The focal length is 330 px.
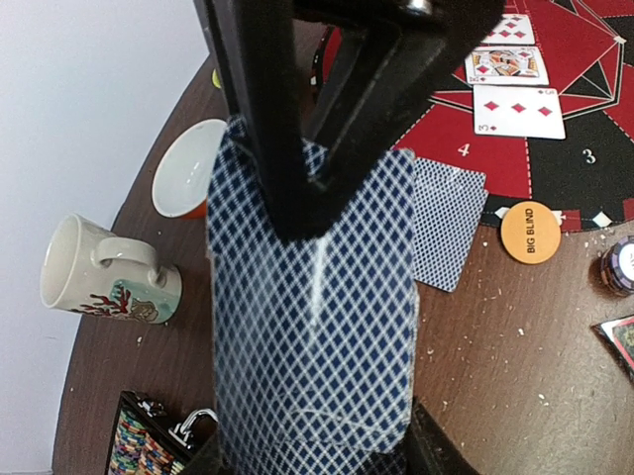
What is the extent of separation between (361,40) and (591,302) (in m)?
0.24

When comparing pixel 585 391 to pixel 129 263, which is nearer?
pixel 585 391

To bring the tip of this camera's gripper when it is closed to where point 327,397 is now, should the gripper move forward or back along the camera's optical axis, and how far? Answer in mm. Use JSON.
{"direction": "back", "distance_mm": 17}

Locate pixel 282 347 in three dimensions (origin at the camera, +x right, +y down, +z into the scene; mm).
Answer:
(-11, 24, 77)

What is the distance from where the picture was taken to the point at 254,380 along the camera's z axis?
0.244 feet

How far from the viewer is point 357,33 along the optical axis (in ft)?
0.27

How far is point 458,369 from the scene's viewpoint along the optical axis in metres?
0.22

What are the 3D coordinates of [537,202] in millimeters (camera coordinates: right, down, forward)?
(163, -35, 222)

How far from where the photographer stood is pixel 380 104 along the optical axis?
0.07m

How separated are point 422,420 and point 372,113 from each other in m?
0.08

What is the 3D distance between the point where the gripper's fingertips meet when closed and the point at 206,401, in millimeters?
249

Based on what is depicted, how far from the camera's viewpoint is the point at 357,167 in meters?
0.08

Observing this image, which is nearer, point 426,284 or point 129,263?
point 426,284

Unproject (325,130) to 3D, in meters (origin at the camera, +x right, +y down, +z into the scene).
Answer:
(0.000, -0.032, 0.087)

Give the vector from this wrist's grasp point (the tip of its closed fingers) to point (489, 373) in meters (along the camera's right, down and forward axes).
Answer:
(0.115, 0.038, 0.113)

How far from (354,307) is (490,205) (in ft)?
0.68

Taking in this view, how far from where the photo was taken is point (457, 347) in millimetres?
222

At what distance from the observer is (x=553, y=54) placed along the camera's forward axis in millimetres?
254

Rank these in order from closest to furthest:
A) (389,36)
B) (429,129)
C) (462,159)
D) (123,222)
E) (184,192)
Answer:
(389,36) < (462,159) < (429,129) < (184,192) < (123,222)

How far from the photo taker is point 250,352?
7.5 cm

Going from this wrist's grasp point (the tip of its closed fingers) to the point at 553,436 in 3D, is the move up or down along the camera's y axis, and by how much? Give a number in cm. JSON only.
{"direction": "down", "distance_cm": 8.1}

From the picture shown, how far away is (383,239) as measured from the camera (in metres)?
0.08

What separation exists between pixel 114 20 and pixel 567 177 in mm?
612

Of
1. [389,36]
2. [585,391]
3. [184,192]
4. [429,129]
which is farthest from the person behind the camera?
[184,192]

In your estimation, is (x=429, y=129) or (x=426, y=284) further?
(x=429, y=129)

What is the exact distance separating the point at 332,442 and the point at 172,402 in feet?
1.00

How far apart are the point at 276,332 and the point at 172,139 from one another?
47.9 cm
